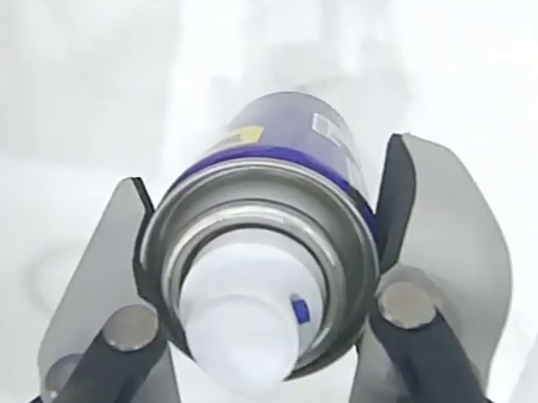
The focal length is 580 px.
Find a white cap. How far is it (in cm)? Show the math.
Pixel: (251, 294)
Edge pixels: (209, 373), (289, 239)
Size in pixels = sqrt((289 - 209)^2 + (373 - 239)^2) = 156 px
Actual size: about 2.2 cm
Depth = focal length * actual size / size in pixels = 580 * 2.2 / 156 = 8.2 cm
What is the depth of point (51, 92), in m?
0.22
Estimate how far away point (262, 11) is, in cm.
20.3
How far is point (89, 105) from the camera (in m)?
0.22
